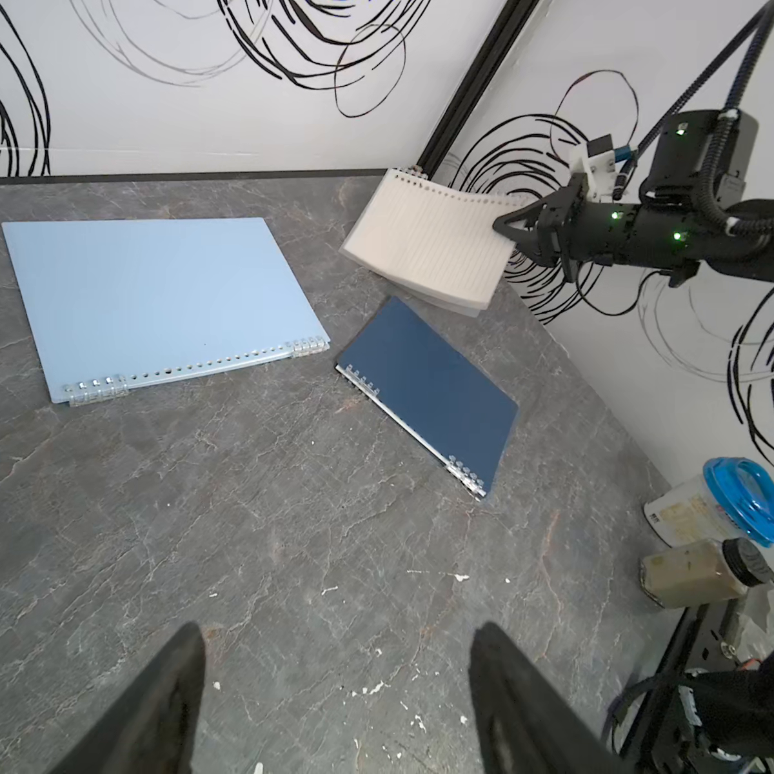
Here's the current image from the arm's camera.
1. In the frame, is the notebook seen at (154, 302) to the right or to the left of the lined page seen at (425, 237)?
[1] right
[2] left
[2]
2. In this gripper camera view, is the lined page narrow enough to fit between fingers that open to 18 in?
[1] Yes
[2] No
[1]
